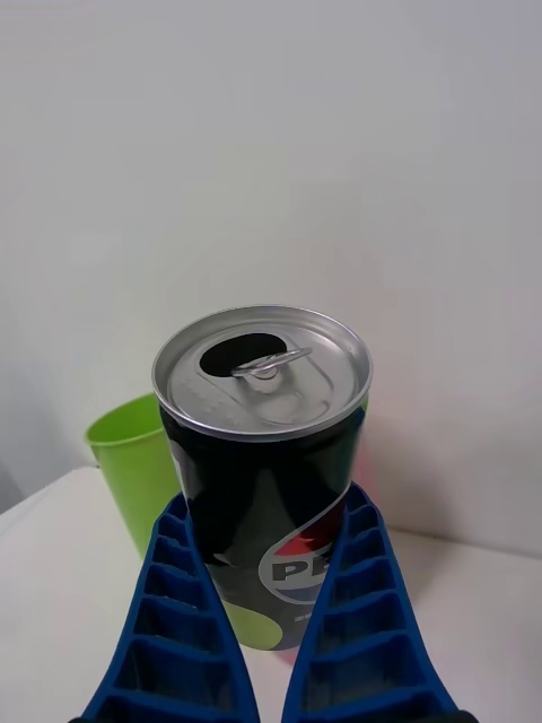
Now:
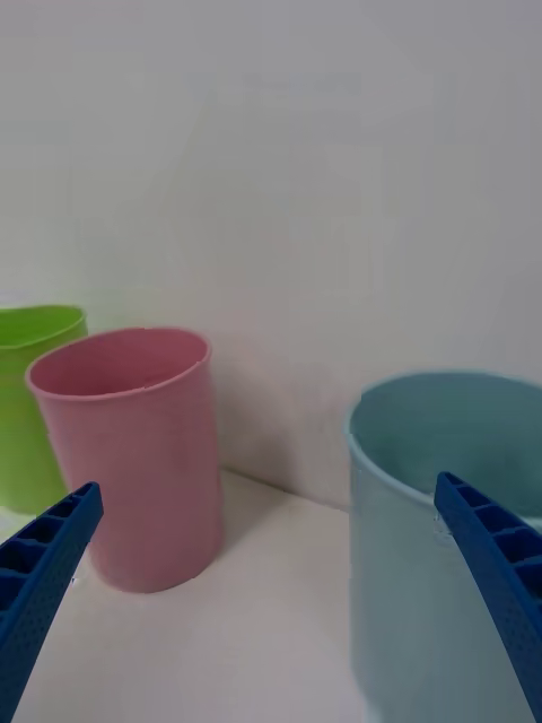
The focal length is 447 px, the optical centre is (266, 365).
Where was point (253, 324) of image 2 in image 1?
[388, 368]
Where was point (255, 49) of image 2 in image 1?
[357, 107]
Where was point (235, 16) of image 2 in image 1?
[333, 84]
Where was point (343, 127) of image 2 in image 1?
[463, 154]
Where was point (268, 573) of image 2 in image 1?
[464, 635]
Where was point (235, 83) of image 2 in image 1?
[340, 141]
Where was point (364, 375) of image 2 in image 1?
[526, 399]
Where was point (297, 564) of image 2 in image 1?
[495, 621]
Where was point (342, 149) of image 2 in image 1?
[465, 176]
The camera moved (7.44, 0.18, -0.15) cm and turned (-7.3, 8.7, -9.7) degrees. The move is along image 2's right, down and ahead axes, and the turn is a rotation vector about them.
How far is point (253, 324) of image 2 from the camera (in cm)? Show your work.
Match in image 1: (388, 368)
Lens distortion: small
Without the rotation = (388, 368) rotated by (7.3, -8.7, 9.7) degrees = (321, 326)
Disparity in x = 321 − 253 = 68 px
Pixels from centre = 321 − 266 = 55 px
Depth = (focal length × move right − pixels from centre × move ahead) ÷ disparity = (447 × 7.44 − 55 × (-0.15)) ÷ 68 = (3325.68 − (-8.25)) ÷ 68 = 3333.93 ÷ 68 = 49.0 cm
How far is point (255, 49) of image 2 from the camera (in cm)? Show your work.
Match in image 1: (357, 107)
Lens distortion: too large to triangulate
Estimated depth ≈ 37.2 cm
